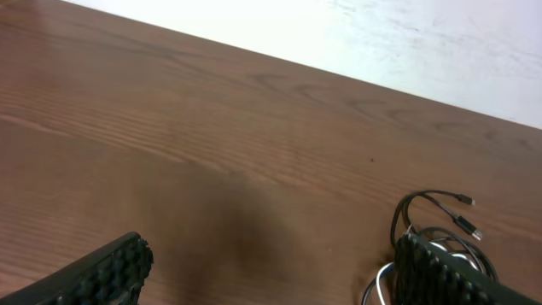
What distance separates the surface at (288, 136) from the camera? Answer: around 47.3 cm
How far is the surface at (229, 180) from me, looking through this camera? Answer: around 38.8 cm
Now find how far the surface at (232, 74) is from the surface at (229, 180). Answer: around 25.8 cm
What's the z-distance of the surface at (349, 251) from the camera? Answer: around 35.4 cm
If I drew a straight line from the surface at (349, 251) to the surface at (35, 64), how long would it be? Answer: around 57.4 cm
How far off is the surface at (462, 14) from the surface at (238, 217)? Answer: around 56.8 cm
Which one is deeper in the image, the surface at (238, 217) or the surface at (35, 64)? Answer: the surface at (35, 64)
